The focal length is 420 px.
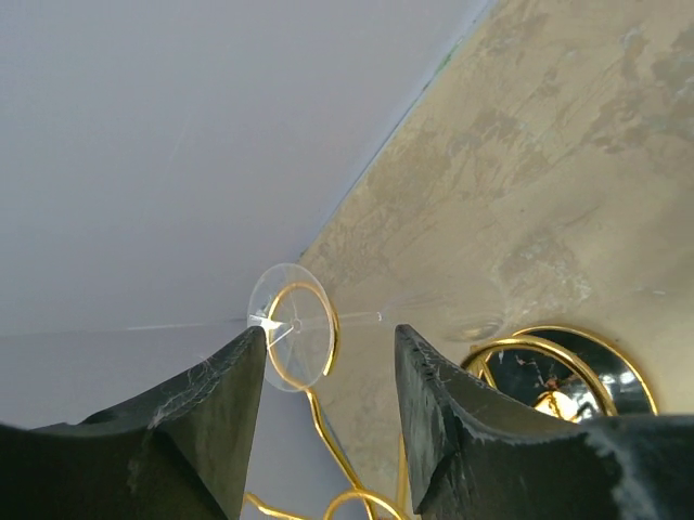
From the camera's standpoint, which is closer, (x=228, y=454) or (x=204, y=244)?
(x=228, y=454)

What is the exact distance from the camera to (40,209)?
0.398 metres

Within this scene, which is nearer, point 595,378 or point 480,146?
point 595,378

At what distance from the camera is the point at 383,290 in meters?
0.544

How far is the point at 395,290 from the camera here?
20.94 inches

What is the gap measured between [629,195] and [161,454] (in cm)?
41.7

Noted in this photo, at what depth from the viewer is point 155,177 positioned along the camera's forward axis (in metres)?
0.439

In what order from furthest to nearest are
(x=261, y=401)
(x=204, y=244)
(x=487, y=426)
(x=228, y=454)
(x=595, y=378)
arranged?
(x=261, y=401), (x=204, y=244), (x=595, y=378), (x=228, y=454), (x=487, y=426)

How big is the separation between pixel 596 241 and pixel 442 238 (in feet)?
0.522

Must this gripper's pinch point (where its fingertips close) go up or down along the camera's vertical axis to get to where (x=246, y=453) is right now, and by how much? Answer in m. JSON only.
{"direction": "down", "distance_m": 0.028}

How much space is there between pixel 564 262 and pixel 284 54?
1.100 feet

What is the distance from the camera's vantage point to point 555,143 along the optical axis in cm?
40.8

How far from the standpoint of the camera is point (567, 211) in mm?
399

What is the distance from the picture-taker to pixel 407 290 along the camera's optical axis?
52.0 centimetres

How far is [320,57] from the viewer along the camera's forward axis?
0.426 m

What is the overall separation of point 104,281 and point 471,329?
1.422 feet

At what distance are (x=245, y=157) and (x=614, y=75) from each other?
374 mm

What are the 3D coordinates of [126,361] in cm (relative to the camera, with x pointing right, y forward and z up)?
(-29.9, 55.3, -12.9)

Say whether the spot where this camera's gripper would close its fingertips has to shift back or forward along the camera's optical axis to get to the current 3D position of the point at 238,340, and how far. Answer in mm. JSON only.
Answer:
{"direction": "back", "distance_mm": 22}

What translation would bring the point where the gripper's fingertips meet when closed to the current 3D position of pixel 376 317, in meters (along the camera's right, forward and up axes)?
(0.040, 0.402, -0.046)

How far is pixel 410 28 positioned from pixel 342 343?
399 mm

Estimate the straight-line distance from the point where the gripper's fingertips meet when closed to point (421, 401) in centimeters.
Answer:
6.2

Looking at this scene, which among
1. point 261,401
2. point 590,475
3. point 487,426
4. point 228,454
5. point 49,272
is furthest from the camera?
point 261,401

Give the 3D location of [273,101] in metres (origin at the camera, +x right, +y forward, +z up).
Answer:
(-0.082, 0.438, 0.169)

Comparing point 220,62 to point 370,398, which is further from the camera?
point 370,398

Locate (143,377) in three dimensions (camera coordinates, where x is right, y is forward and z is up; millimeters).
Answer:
(-275, 552, -150)

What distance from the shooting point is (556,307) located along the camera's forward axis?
40.4 cm
